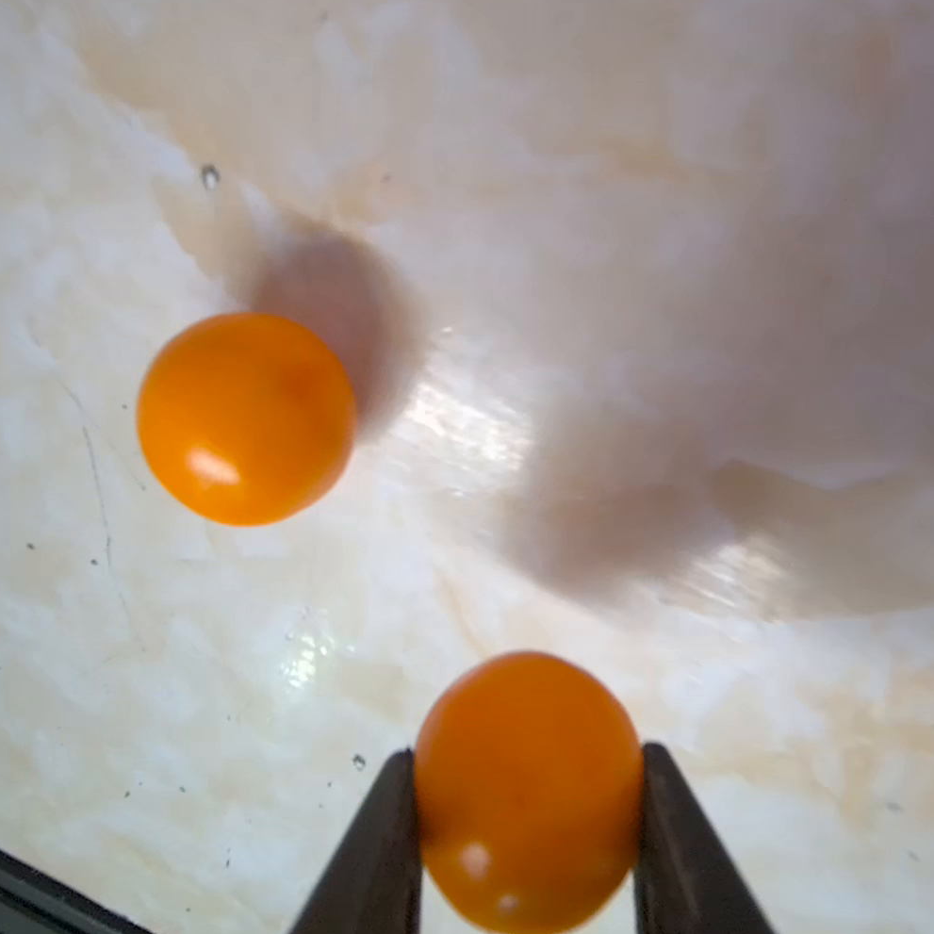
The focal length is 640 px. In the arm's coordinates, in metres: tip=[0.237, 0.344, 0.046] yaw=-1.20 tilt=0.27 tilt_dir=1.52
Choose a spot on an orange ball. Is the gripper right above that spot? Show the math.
Orange ball: at (248, 410)
Spot straight below the gripper: (522, 783)
Gap right in the image ≈ -0.042 m
Gap up in the image ≈ 0.050 m
Image right, in the arm's axes = (cos(yaw), sin(yaw)) = (cos(-1.20), sin(-1.20)) = (0.362, -0.932)
Image up, in the arm's axes = (-sin(yaw), cos(yaw)) = (0.932, 0.362)
Move = gap right × image right + gap up × image up = -0.042 × (0.362, -0.932) + 0.050 × (0.932, 0.362) = (0.031, 0.057) m
Goal = tip + move = (0.237, 0.344) + (0.031, 0.057) = (0.268, 0.401) m
Length of the move = √(0.031² + 0.057²) = 0.065 m
Lined up (within 0.02 m)? 0.065 ≥ 0.02, so no
